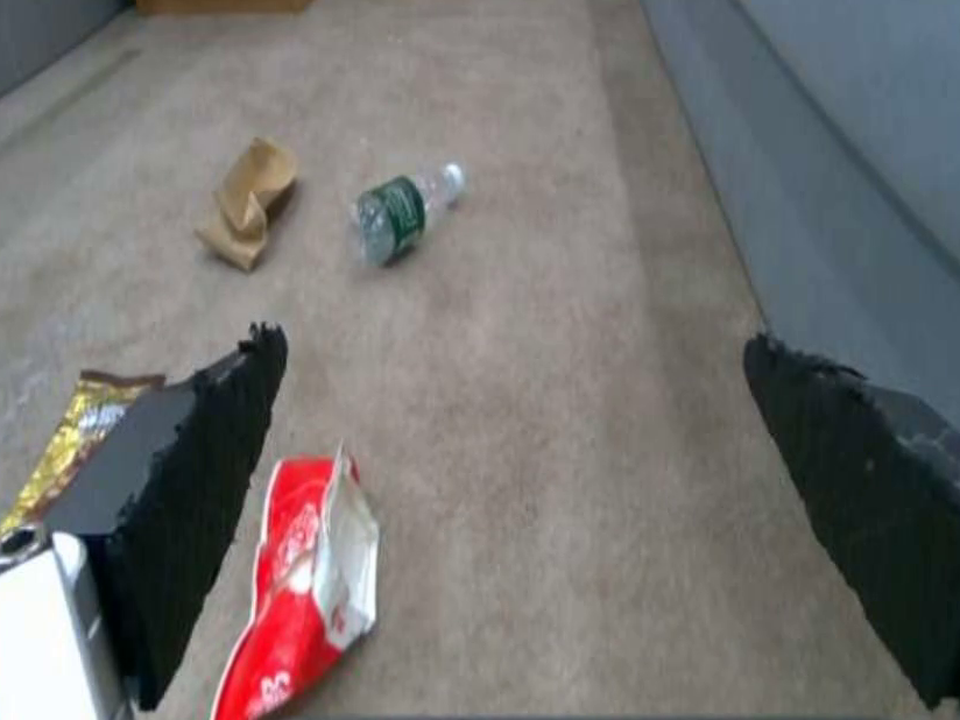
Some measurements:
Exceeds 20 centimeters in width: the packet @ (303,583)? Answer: No
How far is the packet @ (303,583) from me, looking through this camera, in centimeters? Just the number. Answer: 36.3
